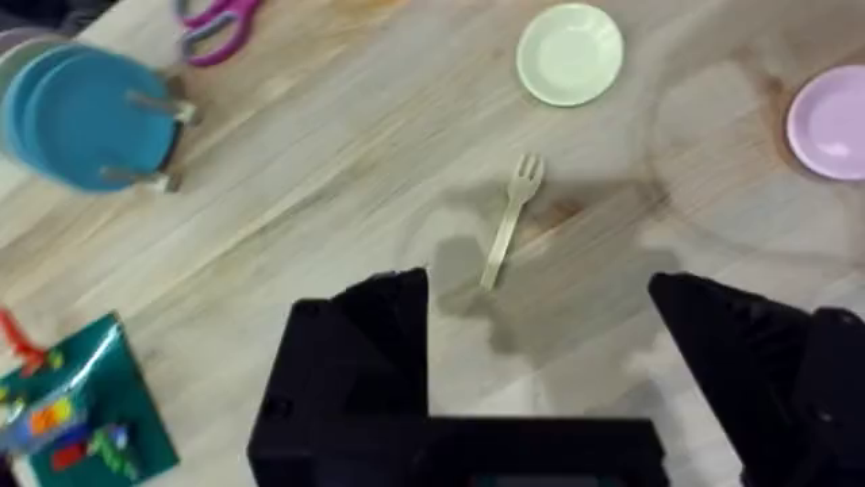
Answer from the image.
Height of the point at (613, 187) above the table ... 0.0 centimetres
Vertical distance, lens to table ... 40.9 centimetres
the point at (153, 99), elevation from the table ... 4.8 centimetres
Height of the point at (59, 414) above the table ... 6.9 centimetres
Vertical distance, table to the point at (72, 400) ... 6.7 centimetres
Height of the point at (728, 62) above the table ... 0.0 centimetres
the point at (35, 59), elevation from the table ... 11.6 centimetres
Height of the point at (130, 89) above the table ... 6.3 centimetres
